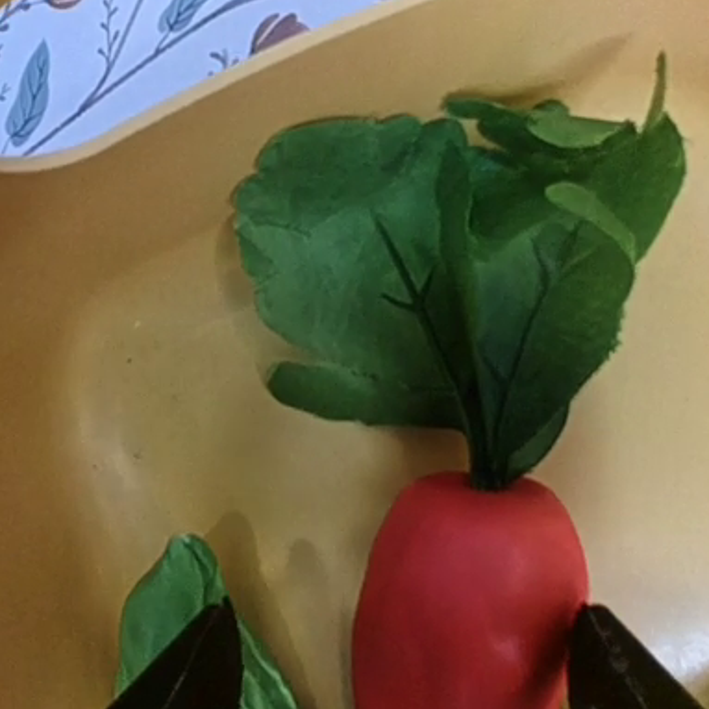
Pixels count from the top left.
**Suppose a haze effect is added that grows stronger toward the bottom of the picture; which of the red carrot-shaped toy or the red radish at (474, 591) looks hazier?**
the red radish

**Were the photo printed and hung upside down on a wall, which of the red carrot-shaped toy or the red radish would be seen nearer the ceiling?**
the red radish

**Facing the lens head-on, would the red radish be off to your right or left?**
left

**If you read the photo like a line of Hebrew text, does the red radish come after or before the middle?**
before

